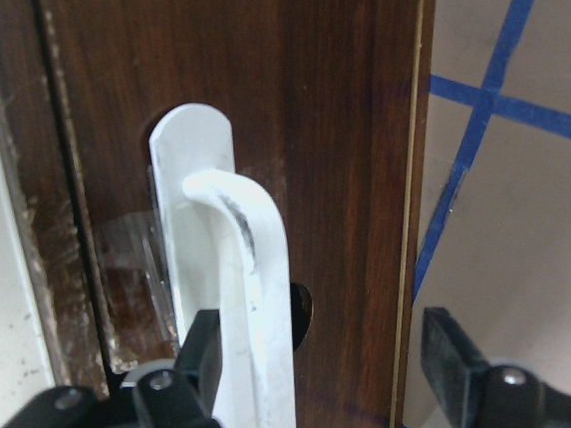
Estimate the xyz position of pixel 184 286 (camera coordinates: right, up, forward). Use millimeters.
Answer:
(-32, -23, 150)

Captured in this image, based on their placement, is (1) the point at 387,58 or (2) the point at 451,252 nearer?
(1) the point at 387,58

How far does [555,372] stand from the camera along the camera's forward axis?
24.4 centimetres

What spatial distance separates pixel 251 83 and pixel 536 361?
0.212m

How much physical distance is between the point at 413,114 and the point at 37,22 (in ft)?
0.605

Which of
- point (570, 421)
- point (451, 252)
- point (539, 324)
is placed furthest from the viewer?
point (451, 252)

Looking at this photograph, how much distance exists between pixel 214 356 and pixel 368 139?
0.129 metres

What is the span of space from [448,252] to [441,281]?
0.020m

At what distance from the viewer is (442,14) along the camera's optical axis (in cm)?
23.3

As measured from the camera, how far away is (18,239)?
0.123 metres

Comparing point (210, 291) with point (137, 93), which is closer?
point (137, 93)

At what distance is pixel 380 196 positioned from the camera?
24.1 centimetres

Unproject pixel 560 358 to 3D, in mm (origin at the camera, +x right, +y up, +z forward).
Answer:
(142, -75, 240)

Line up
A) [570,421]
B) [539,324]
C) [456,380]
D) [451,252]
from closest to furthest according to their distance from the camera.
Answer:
[570,421], [456,380], [539,324], [451,252]

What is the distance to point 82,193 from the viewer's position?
127 millimetres

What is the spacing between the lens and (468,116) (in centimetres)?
23.8

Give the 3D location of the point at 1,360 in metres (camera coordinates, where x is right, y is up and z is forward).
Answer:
(-0.079, -0.041, 0.130)

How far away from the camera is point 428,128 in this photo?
0.255 m

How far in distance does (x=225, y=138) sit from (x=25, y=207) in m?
0.061

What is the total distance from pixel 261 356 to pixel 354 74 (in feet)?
0.415

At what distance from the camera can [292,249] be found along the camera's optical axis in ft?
0.655

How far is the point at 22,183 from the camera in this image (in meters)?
0.117

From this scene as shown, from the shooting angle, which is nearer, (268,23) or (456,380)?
(456,380)
